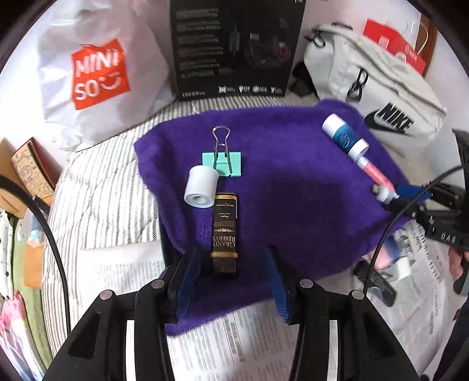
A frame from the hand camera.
In camera coordinates, the white roll at pixel [201, 188] has a depth of 0.156 meters.
The white roll at pixel [201, 188] measures 0.027 meters across.
In this image, the depth of the small white cap at pixel [333, 123] is roughly 0.220 meters.
